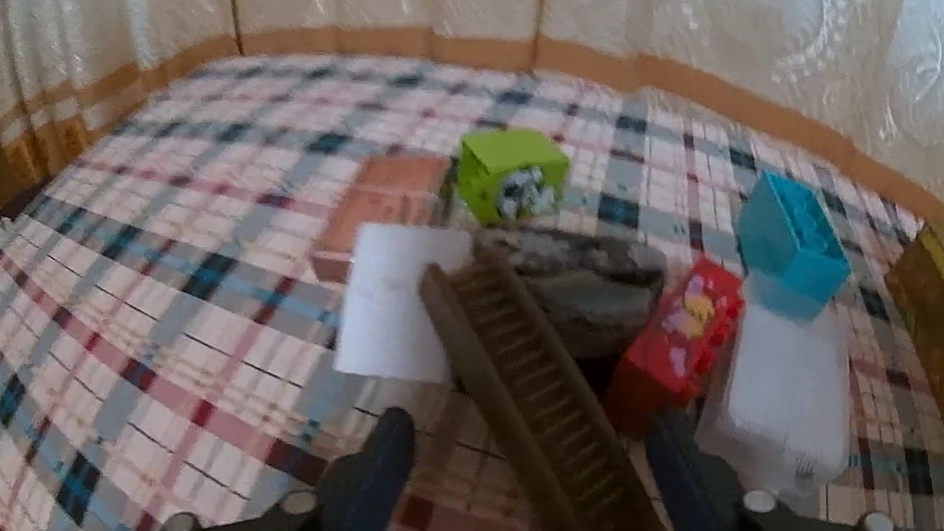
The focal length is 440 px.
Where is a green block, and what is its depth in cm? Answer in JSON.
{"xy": [513, 172], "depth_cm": 17.4}
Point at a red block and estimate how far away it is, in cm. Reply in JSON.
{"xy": [678, 344], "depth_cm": 12.2}
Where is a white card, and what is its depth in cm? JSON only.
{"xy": [398, 308], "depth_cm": 12.2}
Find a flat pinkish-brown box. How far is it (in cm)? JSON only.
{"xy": [384, 208], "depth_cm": 16.6}
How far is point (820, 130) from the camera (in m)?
0.29
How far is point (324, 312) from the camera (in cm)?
15.0
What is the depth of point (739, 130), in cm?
31.0
